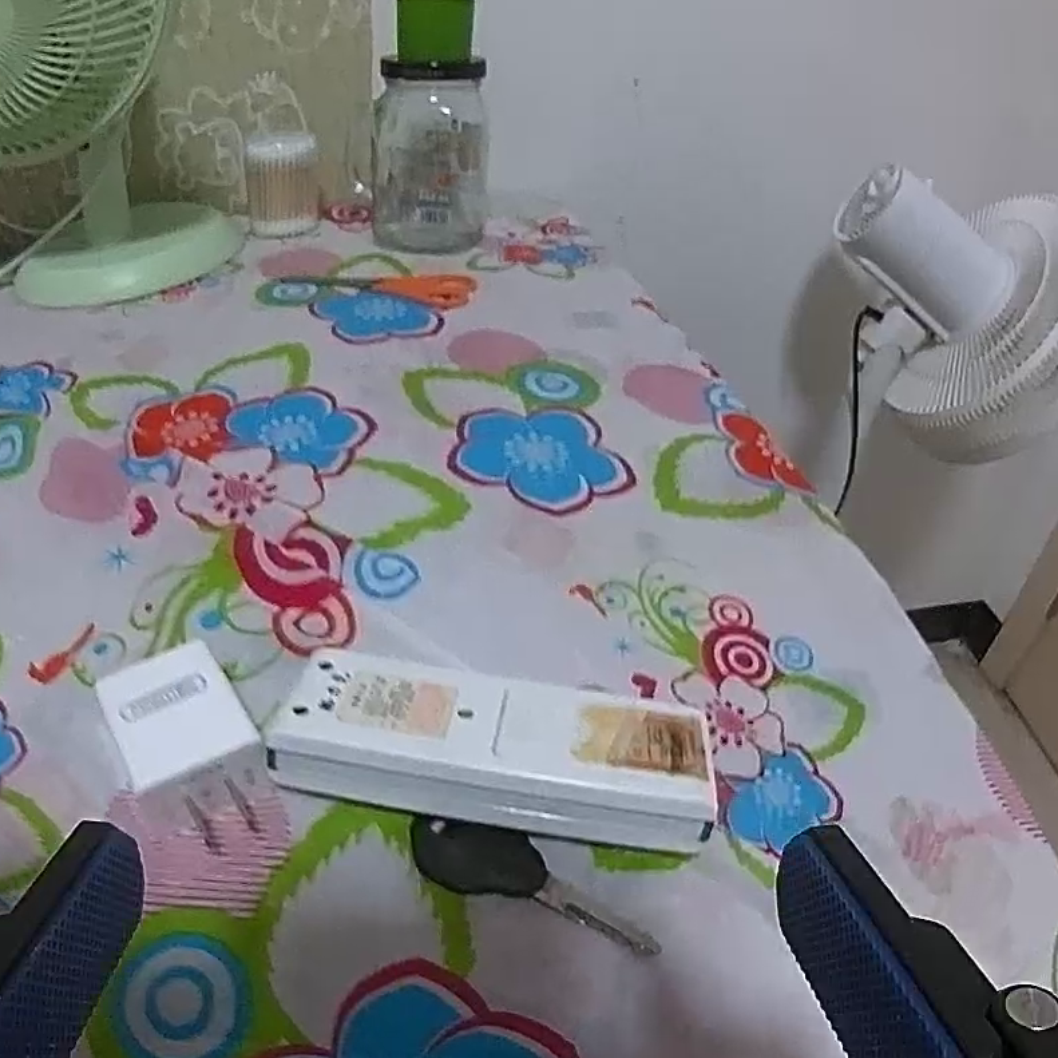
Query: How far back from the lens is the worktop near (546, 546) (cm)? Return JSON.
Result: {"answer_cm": 31.5}
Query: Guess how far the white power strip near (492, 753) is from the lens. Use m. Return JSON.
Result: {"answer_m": 0.214}
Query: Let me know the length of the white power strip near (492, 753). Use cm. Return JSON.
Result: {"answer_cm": 12.1}
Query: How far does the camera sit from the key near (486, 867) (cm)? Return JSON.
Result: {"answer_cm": 21.4}
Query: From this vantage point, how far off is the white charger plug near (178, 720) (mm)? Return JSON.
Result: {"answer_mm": 219}
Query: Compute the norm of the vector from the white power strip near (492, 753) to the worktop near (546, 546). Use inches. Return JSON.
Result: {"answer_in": 4.8}
